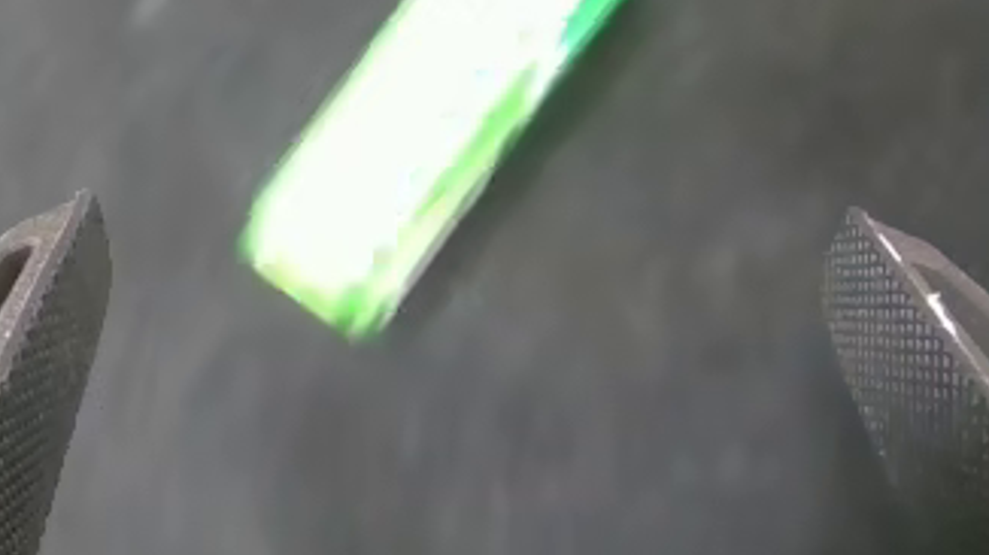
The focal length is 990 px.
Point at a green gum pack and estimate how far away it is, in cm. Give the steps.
Position in the image: (374, 186)
Opposite edges: (377, 34), (517, 136)
Span in pixels = sqrt((517 - 377)**2 + (136 - 34)**2) = 173 px
Physical span ~ 3.0 cm
Depth = focal length * physical span / span in pixels = 990 * 3.0 / 173 = 17.2 cm
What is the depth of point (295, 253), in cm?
17.2
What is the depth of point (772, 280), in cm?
18.5
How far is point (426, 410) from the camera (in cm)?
19.0
